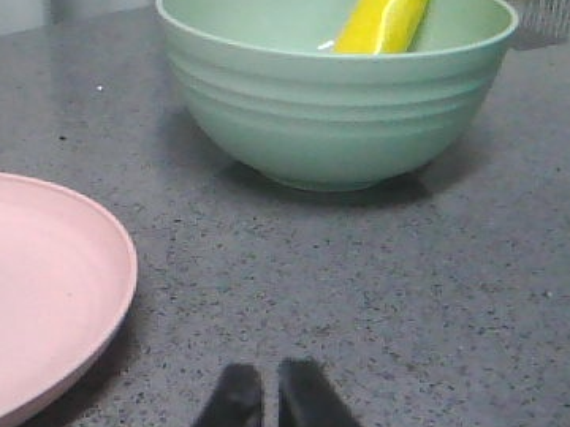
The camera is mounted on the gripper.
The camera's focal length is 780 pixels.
From this vantage point, how far off is the spot at pixel <26, 370>?
(A) 0.298 metres (B) 0.616 metres
(A) 0.298 metres
what depth is the spot at pixel <3, 228> at
(A) 0.206 metres (B) 0.112 metres (C) 0.061 metres (D) 0.377 metres
(D) 0.377 metres
How far is the spot at pixel <376, 230> from where the picture was taken?
(A) 0.846 metres (B) 0.417 metres
(B) 0.417 metres
Roughly how far is the spot at pixel <184, 258> from the spot at pixel <491, 389> in the actual scene?
(A) 0.158 metres (B) 0.286 metres
(A) 0.158 metres
Please report the distance between the lens and the spot at pixel <30, 377>.
(A) 0.295 metres (B) 0.205 metres (C) 0.423 metres
(A) 0.295 metres
